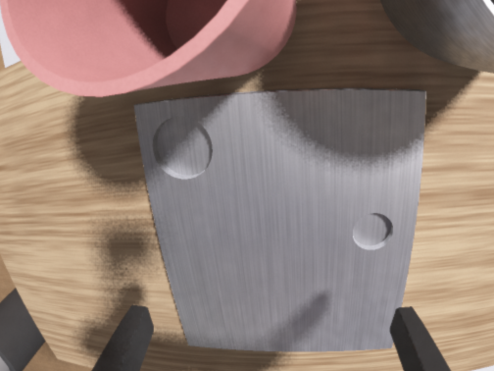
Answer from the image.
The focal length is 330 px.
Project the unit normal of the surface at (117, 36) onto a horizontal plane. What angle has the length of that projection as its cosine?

~0 degrees.

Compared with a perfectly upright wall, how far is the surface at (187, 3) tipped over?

~90 degrees.

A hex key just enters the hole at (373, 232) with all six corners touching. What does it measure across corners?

~0.023 metres.

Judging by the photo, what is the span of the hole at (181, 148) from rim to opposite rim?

~0.034 metres.

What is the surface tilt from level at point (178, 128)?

~0 degrees.

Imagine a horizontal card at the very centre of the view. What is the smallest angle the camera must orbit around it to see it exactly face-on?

~23 degrees.

